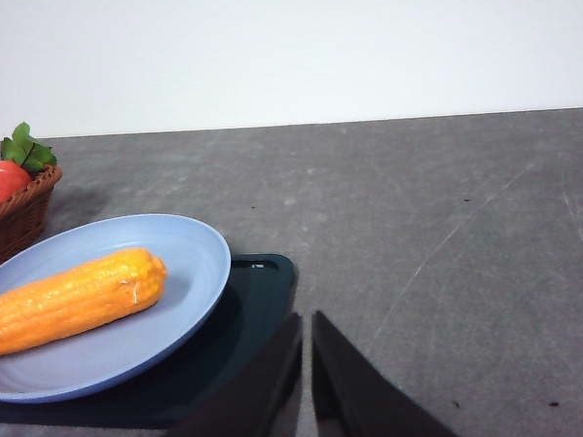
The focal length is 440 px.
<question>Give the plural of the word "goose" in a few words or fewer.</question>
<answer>geese</answer>
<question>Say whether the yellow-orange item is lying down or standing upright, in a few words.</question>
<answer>lying down</answer>
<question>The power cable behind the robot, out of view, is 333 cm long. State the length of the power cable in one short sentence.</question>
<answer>The power cable is 333 cm long.</answer>
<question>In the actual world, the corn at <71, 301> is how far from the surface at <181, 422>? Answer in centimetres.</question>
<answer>25.9 cm.</answer>
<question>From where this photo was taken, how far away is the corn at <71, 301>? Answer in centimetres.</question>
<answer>29.6 cm.</answer>
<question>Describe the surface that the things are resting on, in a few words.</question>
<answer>a dark grey, scuffed tabletop</answer>
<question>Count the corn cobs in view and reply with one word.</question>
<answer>One</answer>
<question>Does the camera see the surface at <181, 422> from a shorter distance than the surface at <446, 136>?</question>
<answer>Yes.</answer>
